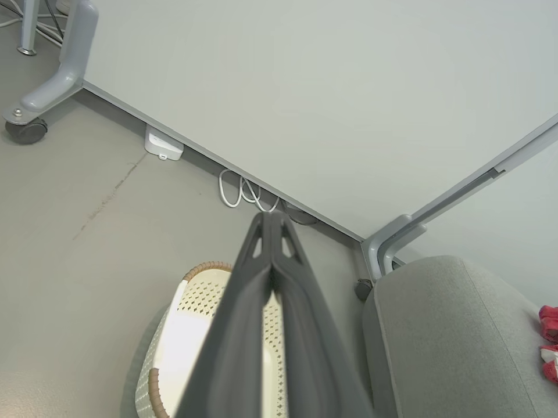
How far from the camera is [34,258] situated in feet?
1.449

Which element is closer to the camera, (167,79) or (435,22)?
(435,22)

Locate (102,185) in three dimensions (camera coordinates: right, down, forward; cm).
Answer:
(-37.1, -5.0, 58.8)

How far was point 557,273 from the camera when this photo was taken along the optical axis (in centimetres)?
103.4

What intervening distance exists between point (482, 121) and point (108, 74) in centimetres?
87.0

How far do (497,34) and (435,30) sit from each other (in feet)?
0.411

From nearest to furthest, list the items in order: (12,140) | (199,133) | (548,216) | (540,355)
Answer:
(540,355)
(12,140)
(199,133)
(548,216)

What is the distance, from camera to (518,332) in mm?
500

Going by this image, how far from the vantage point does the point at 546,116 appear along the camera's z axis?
25.16 inches

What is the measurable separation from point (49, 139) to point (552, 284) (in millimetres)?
1695

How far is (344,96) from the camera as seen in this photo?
632 mm

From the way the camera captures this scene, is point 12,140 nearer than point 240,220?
Yes

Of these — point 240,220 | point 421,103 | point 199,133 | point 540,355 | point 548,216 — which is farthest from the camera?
point 548,216

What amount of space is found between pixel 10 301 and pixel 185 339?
0.263 metres

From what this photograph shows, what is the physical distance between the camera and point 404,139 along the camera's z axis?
69.9cm

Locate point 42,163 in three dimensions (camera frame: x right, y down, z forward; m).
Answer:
(-0.462, -0.089, 0.537)

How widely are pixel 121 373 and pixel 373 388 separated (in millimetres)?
508

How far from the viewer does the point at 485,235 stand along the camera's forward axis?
3.025 feet

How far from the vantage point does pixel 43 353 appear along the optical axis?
15.10 inches

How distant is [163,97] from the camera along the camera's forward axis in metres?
0.648

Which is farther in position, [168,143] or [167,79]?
[168,143]

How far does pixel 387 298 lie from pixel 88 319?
61.6cm

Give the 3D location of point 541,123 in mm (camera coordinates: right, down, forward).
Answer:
(631, -206, 653)
